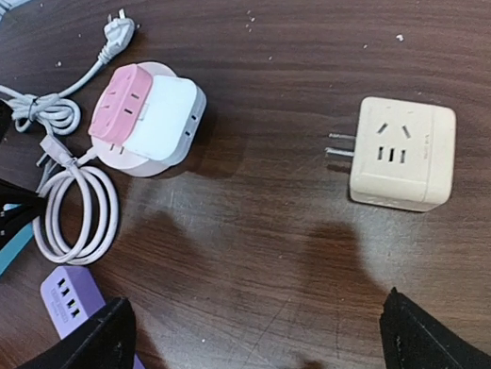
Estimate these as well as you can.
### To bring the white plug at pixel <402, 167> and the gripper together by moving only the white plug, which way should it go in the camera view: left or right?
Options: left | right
left

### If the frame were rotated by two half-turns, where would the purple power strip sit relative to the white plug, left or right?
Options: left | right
left

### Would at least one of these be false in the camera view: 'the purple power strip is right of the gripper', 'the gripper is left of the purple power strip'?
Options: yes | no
yes

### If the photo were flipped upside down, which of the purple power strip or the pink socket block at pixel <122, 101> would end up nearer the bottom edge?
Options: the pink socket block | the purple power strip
the pink socket block

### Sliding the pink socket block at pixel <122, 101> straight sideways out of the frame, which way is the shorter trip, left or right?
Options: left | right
left

